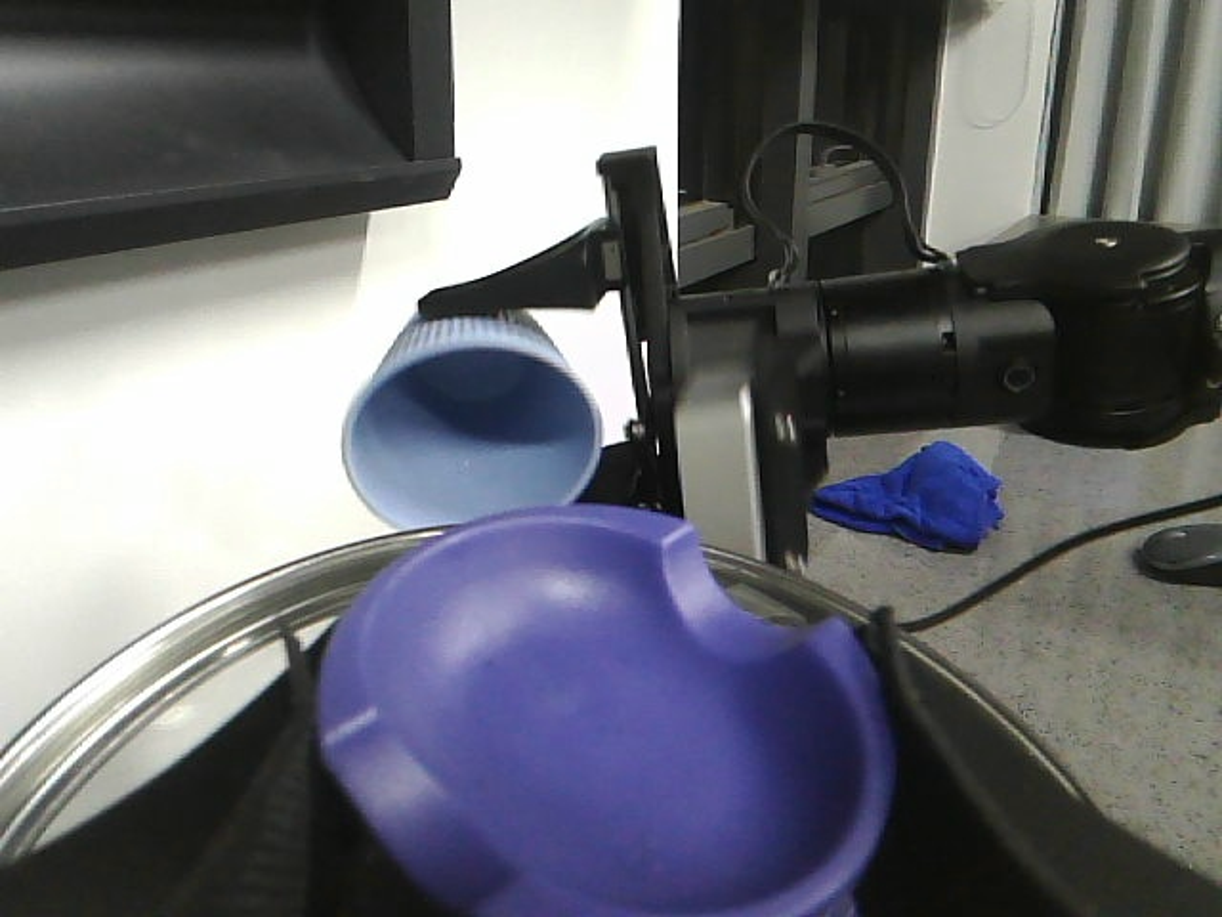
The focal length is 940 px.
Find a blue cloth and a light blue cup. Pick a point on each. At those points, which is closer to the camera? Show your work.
Blue cloth: at (917, 493), depth ≈ 82.4 cm
Light blue cup: at (478, 430), depth ≈ 37.2 cm
Comparison: 37.2 < 82.4
Closer: light blue cup
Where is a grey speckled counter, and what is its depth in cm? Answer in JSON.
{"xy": [1070, 631], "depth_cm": 67.1}
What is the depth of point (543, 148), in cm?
71.7
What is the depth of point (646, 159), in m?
0.31
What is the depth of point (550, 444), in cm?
35.9
